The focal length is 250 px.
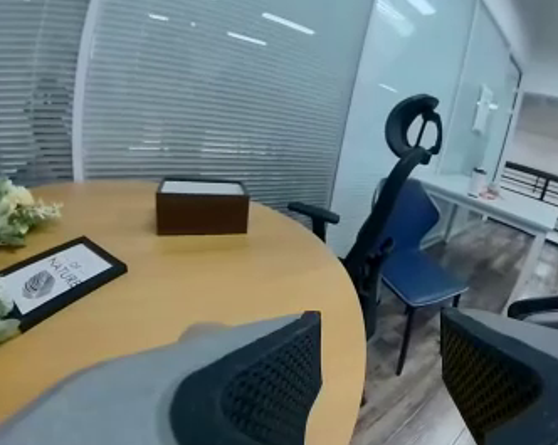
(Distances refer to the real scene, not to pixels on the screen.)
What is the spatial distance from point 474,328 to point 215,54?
103.7 centimetres

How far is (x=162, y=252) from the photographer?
1.727 ft

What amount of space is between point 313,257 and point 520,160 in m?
4.519

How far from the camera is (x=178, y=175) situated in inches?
38.48

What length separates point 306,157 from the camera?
1173mm

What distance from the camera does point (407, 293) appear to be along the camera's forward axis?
0.933 metres

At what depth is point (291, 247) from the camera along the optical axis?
1.956 ft

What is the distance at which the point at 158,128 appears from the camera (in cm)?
87.6

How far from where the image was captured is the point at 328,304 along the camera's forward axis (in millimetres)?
424

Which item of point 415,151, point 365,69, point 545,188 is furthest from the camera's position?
point 545,188

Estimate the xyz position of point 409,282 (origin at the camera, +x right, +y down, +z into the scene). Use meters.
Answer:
(0.541, 0.280, 0.993)

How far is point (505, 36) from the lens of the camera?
1419mm

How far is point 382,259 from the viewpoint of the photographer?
741 millimetres

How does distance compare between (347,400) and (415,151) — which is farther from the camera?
(415,151)

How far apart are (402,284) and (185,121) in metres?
1.058

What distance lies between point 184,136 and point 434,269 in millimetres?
1227

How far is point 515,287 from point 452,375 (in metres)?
1.620

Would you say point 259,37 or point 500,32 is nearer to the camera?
point 259,37

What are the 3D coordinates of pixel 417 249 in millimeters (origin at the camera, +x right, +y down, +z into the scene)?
(733, 166, 1237)

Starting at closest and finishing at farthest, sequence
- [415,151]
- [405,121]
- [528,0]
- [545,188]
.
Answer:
[415,151] < [405,121] < [528,0] < [545,188]

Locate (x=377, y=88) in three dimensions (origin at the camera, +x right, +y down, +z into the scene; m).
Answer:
(0.484, -0.719, 1.157)

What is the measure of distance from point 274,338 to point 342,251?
5.008ft

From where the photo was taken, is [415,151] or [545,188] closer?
[415,151]
